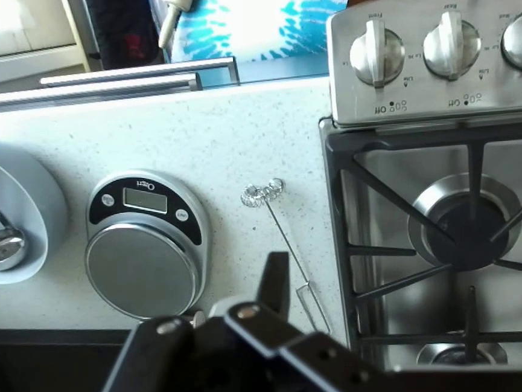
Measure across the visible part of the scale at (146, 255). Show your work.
True size ≈ 14.4 cm
Opposite edges: (88, 243), (210, 246)
Apparent size = √((210 - 88)² + (246 - 243)²) = 122 px
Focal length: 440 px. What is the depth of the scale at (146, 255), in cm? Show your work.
Depth = focal length × true size / apparent size = 440 × 14.4 / 122 = 51.9 cm
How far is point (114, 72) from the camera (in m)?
0.706
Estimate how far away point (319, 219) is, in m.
0.528
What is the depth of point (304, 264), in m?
0.560
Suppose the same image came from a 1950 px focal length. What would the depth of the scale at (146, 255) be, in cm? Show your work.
Depth = focal length × true size / apparent size = 1950 × 14.4 / 122 = 230.2 cm
